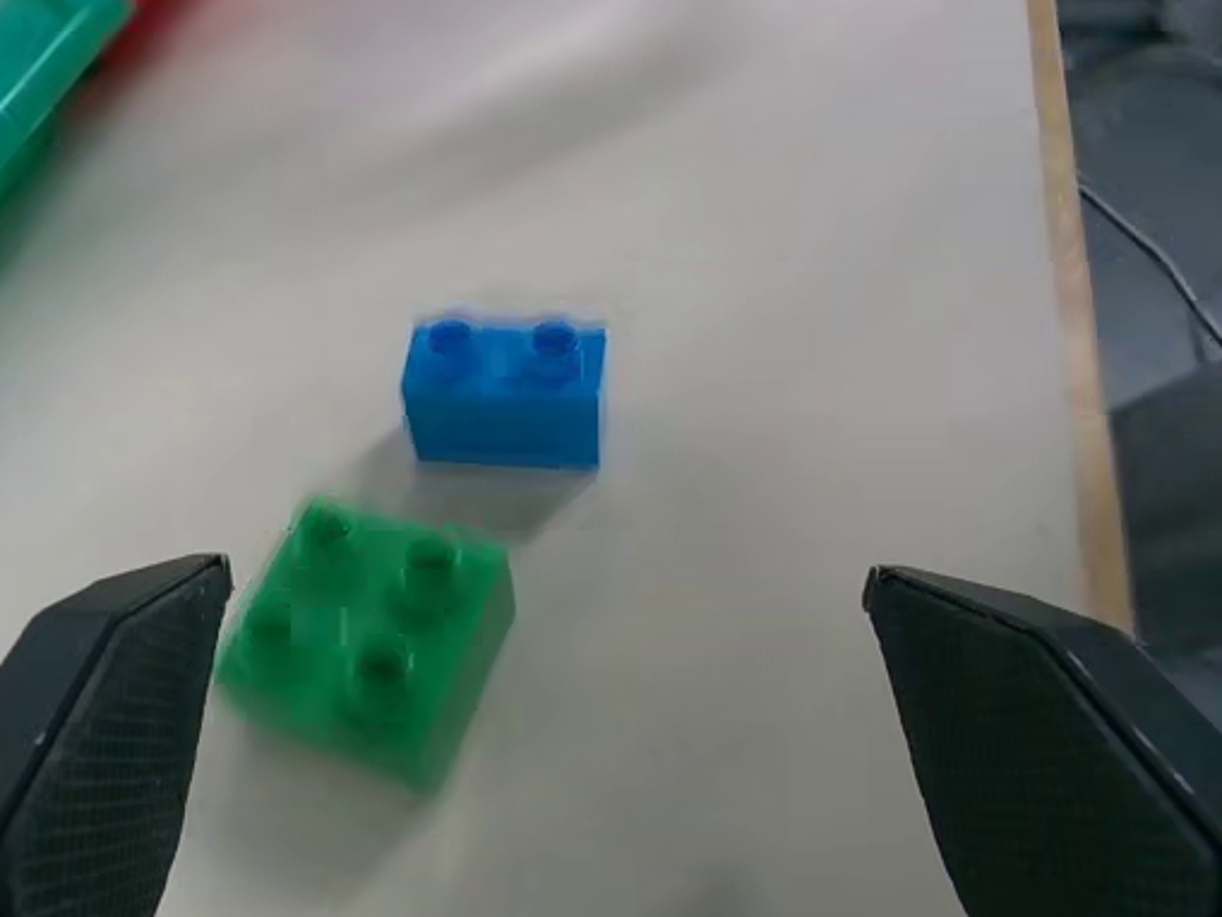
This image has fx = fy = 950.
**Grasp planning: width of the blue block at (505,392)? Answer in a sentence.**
For the blue block at (505,392), the width is 1.3 in.

